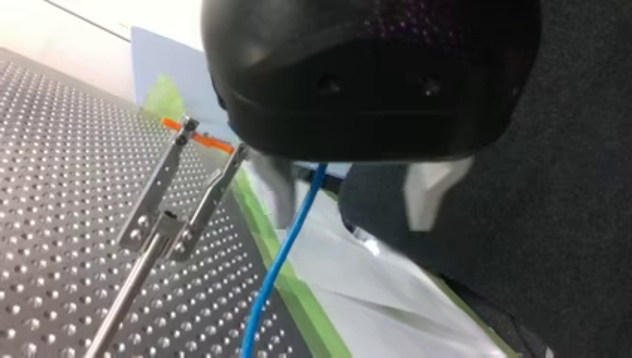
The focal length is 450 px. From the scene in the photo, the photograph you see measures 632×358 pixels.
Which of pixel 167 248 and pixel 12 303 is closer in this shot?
pixel 167 248

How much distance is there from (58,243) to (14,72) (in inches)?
15.44

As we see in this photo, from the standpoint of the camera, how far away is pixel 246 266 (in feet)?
1.530

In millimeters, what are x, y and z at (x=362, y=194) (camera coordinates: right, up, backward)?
(84, -3, -909)

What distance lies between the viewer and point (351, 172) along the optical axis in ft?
3.035

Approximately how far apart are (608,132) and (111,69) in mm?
1113

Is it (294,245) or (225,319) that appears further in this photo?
(294,245)

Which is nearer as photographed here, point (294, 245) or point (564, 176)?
point (294, 245)

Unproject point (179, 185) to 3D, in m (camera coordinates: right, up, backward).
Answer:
(-0.176, 0.009, -0.564)

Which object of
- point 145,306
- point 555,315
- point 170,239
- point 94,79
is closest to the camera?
point 170,239

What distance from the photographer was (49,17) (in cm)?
104.4

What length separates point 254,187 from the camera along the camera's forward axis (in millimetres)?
728

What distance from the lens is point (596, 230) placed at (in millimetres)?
701

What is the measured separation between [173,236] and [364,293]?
1.368ft

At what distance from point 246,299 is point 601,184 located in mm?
592

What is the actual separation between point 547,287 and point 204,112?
726 millimetres

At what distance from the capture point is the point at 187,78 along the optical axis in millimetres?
1106

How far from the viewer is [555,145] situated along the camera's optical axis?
753mm

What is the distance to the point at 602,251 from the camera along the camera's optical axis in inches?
27.21

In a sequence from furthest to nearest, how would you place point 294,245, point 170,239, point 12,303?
1. point 294,245
2. point 12,303
3. point 170,239

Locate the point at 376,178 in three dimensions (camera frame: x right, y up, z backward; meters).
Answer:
(0.109, 0.029, -0.891)

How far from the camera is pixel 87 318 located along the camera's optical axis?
0.952 feet

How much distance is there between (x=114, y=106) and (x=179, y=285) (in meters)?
0.441
